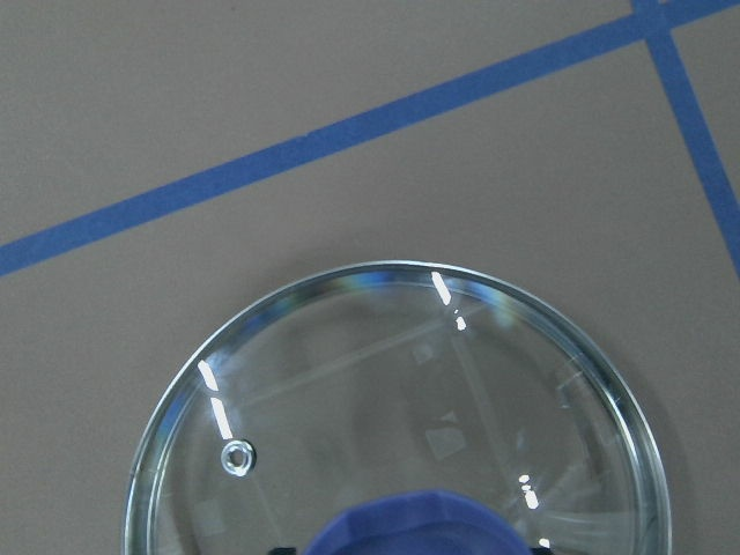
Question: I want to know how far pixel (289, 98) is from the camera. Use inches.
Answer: 7.5

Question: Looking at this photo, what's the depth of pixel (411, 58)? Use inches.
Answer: 7.5

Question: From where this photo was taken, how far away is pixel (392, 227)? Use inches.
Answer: 7.5

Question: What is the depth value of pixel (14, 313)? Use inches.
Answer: 7.4

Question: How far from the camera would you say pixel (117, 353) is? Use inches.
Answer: 7.4

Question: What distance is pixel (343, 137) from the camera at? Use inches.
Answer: 7.5

